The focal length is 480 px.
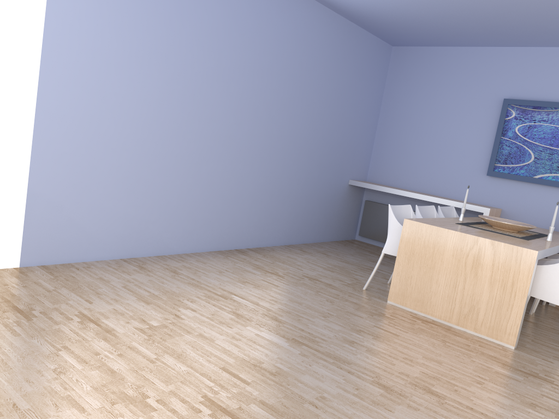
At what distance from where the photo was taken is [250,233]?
203 inches

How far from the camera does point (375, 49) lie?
20.5 ft

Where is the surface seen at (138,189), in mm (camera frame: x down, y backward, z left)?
(-163, -3957, 1153)

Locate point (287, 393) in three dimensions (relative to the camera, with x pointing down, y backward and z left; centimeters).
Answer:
(86, -227, -4)

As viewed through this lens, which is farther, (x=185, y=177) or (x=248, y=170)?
(x=248, y=170)

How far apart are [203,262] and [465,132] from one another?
12.0 ft

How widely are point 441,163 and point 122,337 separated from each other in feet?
15.6

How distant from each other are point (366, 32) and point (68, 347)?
5.08 meters

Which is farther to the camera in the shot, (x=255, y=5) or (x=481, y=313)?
(x=255, y=5)

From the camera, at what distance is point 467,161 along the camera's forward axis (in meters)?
5.92

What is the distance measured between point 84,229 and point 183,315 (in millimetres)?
1220

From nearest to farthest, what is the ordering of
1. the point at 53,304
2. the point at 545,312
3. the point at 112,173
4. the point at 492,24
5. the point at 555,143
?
the point at 53,304 → the point at 112,173 → the point at 545,312 → the point at 492,24 → the point at 555,143

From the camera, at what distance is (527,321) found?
4.21 metres

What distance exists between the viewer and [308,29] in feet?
16.9

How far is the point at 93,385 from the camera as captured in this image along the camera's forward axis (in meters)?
2.06

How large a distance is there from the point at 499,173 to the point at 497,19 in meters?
1.74

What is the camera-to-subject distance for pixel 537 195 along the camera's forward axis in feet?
17.8

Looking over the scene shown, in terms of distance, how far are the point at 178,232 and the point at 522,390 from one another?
9.61ft

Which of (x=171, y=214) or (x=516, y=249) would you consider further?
(x=171, y=214)

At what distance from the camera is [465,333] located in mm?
3594

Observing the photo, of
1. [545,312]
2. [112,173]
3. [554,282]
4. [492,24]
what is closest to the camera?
[554,282]

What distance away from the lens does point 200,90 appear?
423 centimetres

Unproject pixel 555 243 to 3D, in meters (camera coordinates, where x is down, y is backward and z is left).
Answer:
(0.28, -4.06, -2.32)
